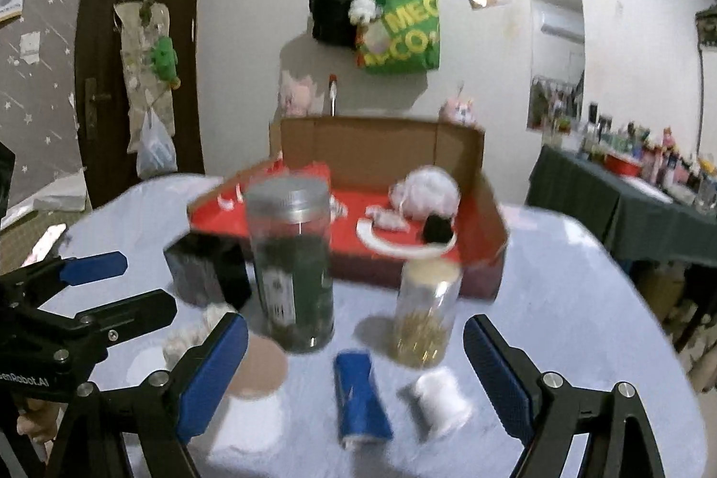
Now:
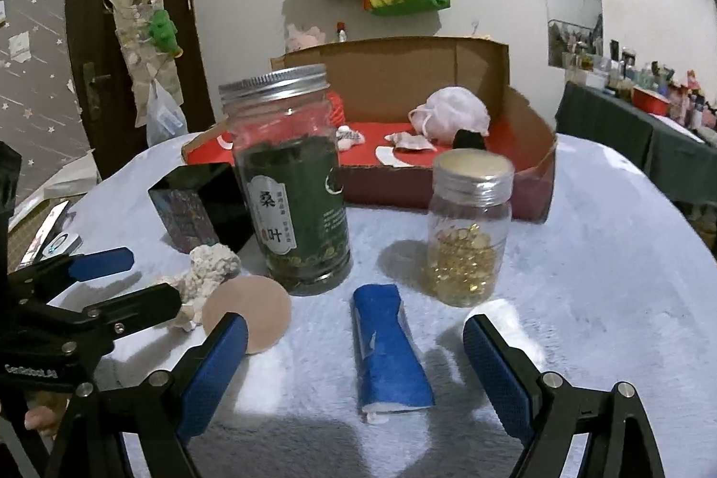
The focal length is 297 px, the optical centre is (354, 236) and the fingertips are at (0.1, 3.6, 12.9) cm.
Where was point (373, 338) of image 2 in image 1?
[351, 390]
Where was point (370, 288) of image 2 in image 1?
[349, 352]
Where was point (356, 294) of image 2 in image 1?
[338, 357]
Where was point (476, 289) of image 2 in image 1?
[428, 357]
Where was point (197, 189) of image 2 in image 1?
[211, 258]
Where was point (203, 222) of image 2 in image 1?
[213, 285]
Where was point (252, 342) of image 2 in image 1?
[259, 389]
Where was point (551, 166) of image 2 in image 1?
[501, 260]
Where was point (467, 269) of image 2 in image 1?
[422, 345]
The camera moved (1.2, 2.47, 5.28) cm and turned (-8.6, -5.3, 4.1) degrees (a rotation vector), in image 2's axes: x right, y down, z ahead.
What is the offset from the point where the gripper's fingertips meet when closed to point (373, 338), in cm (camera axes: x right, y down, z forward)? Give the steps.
Match in image 1: (351, 390)
Lens distortion: noticeable, but triangulation still works here
Without the rotation = (351, 390) rotated by (8.6, 5.3, -4.1) degrees = (387, 337)
Shift in x = 387 - 373 = 14 px
Pixels from centre = 387 - 354 = 33 px
Depth = (focal length · move right - pixels from centre · move ahead) / shift = (297 · 1.2 - 33 · 5.28) / 14 = (356.4 - 174.24) / 14 = 182.16 / 14 = 13.0 cm
Right of the camera ≈ 0.9 cm
Down from the camera ≈ 4.7 cm
Offset = (right, down, depth) - fingertips = (0.9, 4.7, 13.0) - (0.1, 3.6, 12.9) = (0.8, 1.1, 0.1) cm
Would closing now pinch that exact spot? maybe
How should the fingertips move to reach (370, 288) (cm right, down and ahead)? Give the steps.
Match in image 1: (349, 352)
Lens distortion: too large to triangulate
Estimated depth ≈ 16.0 cm
Right of the camera = (x - centre x) · depth / focal length = (370 - 354) · 16.0 / 297 = 0.9 cm
Down from the camera = (y - centre y) · depth / focal length = (288 - 236) · 16.0 / 297 = 2.8 cm
Offset = (right, down, depth) - fingertips = (0.9, 2.8, 16.0) - (0.1, 3.6, 12.9) = (0.8, -0.8, 3.1) cm
Would closing now pinch that exact spot? no
